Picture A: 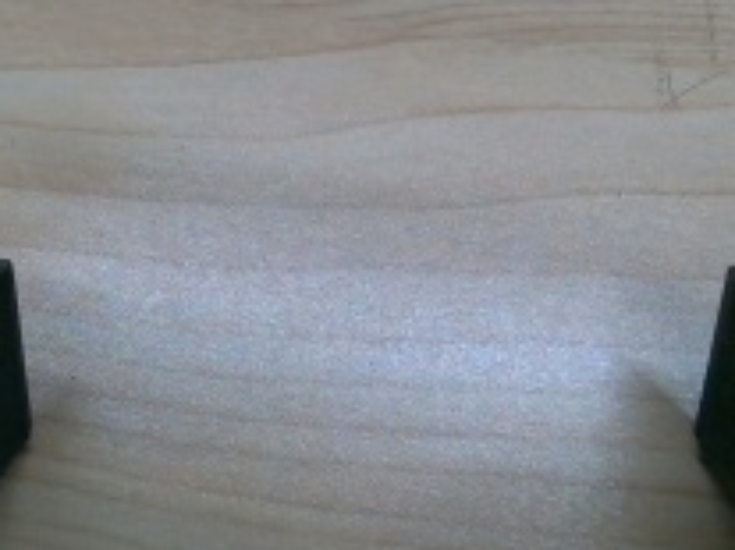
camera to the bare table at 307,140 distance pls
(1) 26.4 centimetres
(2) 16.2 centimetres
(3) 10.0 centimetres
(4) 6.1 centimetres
(2) 16.2 centimetres
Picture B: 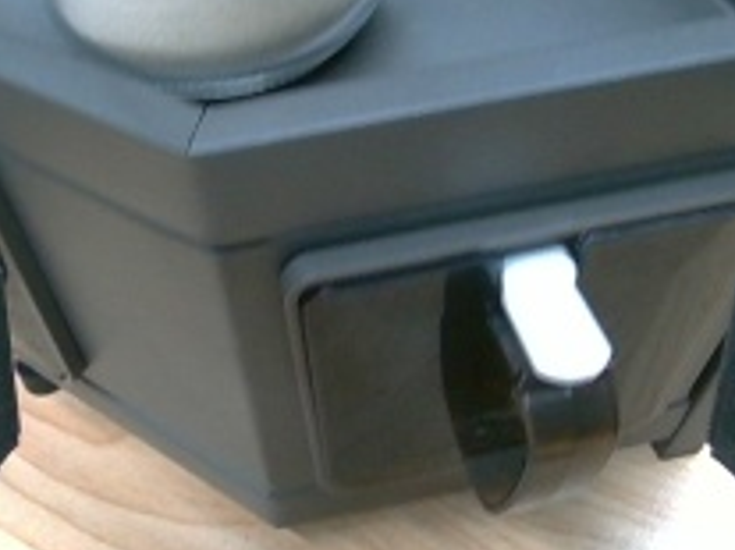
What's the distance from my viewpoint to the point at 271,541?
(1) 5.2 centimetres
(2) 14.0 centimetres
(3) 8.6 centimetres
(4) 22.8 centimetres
(4) 22.8 centimetres
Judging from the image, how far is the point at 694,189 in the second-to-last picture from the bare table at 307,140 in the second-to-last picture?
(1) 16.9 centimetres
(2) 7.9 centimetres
(2) 7.9 centimetres
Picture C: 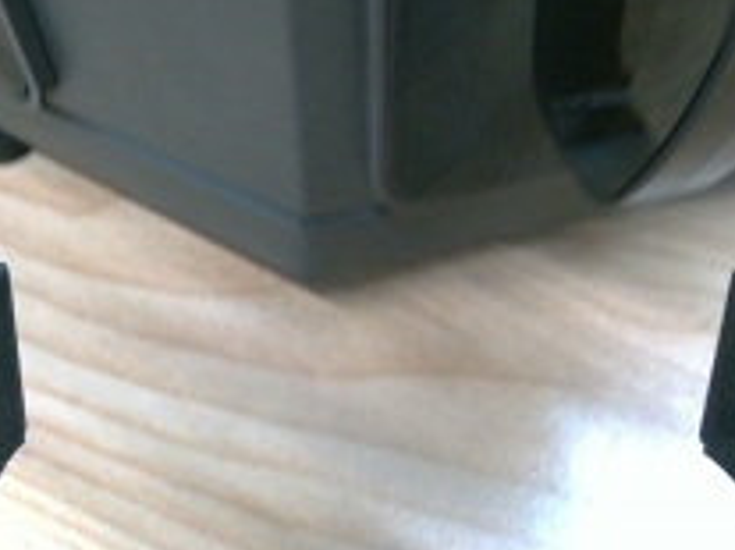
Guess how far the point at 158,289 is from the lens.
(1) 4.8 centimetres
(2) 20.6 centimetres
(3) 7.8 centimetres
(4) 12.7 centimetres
(2) 20.6 centimetres
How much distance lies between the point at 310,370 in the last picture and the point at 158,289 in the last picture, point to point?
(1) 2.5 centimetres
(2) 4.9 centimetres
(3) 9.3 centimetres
(2) 4.9 centimetres
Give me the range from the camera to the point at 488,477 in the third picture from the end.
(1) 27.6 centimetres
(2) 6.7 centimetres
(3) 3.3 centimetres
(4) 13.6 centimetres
(4) 13.6 centimetres
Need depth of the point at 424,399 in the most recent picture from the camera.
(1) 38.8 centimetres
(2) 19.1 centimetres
(2) 19.1 centimetres
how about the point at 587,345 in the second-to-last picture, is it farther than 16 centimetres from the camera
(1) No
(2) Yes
(1) No
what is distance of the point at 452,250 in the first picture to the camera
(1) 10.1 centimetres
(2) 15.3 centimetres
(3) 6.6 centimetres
(2) 15.3 centimetres
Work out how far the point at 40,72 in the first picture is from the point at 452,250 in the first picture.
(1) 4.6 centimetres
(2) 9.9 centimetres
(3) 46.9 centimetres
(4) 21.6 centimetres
(2) 9.9 centimetres
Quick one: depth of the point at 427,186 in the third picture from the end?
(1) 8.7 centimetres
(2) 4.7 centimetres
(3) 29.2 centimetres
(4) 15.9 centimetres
(4) 15.9 centimetres
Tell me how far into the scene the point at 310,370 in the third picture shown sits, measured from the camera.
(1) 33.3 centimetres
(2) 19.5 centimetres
(2) 19.5 centimetres
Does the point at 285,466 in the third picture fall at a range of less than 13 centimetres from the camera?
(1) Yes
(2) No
(2) No
